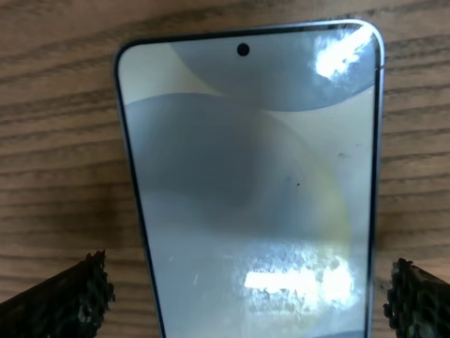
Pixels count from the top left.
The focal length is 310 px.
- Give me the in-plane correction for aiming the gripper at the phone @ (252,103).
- 0.001m right, 0.051m up
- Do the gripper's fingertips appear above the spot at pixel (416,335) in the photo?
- yes
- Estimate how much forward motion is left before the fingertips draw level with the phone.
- 0.016m
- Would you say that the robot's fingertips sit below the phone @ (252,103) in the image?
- yes
